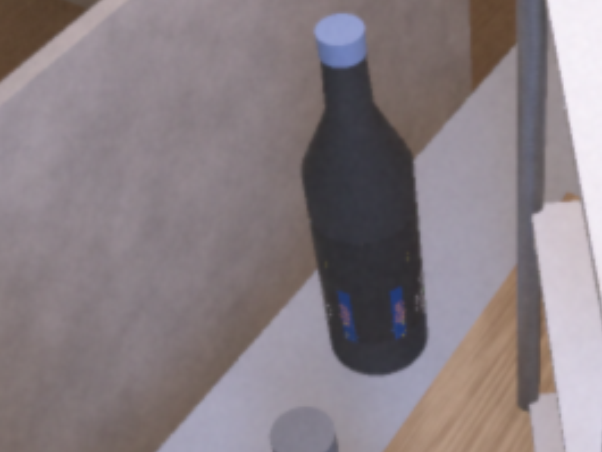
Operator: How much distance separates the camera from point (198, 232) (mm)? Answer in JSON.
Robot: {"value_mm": 1358}
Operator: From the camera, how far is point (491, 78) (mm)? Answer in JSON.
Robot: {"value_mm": 1193}
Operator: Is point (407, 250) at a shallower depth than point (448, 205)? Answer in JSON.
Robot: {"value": true}
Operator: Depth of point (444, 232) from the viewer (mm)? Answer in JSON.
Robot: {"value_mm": 1071}
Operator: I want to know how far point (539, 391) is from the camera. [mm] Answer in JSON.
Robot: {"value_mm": 931}
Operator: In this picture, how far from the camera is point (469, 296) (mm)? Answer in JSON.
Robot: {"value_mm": 1022}
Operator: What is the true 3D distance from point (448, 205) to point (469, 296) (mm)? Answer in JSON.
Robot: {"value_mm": 101}
